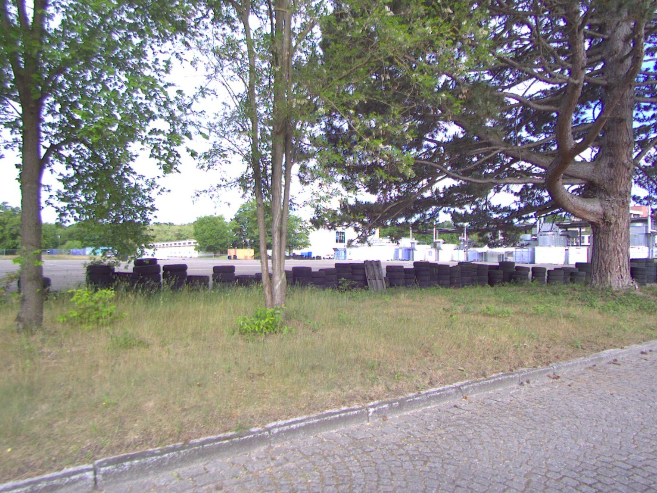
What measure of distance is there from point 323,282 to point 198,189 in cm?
705

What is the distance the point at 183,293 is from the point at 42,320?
3.17 metres

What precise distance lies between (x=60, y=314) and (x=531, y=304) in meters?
9.71

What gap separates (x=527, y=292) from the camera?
12.5 meters

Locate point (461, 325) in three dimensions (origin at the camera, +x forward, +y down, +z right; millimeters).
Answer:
(6931, 1213, 2096)

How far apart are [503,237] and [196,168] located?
16832 mm

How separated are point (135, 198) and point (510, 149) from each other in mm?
11965

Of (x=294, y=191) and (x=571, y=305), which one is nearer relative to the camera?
(x=294, y=191)

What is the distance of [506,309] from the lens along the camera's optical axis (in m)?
8.54

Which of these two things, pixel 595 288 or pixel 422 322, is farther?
pixel 595 288

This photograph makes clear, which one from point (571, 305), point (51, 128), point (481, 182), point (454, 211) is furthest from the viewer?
point (454, 211)

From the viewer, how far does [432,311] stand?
8.38m

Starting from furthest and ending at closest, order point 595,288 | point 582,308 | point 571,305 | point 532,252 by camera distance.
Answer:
1. point 532,252
2. point 595,288
3. point 571,305
4. point 582,308

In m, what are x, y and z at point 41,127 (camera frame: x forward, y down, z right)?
(6.28, -1.77, -4.47)

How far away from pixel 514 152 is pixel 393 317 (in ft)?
31.2

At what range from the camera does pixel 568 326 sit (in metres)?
7.73

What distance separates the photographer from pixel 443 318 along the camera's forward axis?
7144 mm

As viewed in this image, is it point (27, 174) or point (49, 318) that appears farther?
point (49, 318)

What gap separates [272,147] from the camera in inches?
268

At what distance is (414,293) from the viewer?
11.3 meters

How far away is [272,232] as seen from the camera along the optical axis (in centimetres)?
689

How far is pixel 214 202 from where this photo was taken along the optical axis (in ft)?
27.1

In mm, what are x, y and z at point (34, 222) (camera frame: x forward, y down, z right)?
(5739, -327, -4179)
